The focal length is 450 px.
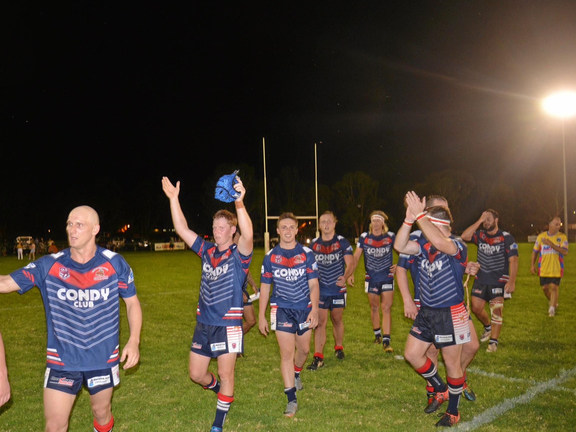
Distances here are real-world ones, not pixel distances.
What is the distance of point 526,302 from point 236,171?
38.9 ft

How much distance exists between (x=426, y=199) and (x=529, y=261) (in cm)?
2274

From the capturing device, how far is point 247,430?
497 cm

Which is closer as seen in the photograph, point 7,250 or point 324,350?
point 324,350

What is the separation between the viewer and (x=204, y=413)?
5.45m

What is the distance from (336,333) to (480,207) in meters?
71.3

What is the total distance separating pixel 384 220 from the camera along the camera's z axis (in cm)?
886

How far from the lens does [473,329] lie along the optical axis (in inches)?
215

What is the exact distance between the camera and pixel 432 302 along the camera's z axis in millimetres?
5219

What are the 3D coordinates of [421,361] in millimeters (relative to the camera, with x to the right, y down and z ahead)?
(1545, 1691, 5293)

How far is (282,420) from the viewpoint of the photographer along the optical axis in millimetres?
5239

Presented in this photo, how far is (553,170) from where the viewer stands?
71959 millimetres

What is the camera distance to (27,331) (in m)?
9.85

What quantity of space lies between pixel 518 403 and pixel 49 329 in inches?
217

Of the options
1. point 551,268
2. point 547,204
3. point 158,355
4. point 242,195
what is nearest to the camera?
point 242,195

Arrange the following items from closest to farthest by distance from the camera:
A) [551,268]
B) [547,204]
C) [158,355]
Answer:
[158,355] < [551,268] < [547,204]

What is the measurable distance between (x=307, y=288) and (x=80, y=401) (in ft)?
11.1

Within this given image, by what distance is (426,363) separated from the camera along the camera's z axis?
5.35 m

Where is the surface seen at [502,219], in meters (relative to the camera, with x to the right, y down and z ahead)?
(32.22, 0.59, 69.84)

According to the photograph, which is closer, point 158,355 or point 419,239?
point 419,239

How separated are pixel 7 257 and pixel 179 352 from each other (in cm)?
3578

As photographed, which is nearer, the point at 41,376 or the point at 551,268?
the point at 41,376

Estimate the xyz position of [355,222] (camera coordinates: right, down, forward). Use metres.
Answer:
(10.68, 1.14, 72.73)
